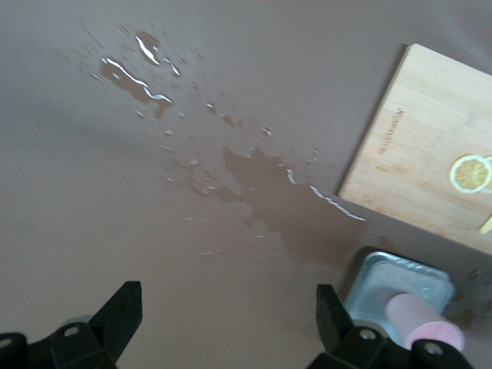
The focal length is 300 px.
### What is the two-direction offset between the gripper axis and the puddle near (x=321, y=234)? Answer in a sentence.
Move 13.1 centimetres to the right and 4.3 centimetres down.

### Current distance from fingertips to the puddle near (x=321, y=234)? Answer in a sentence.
That's about 35.6 centimetres.

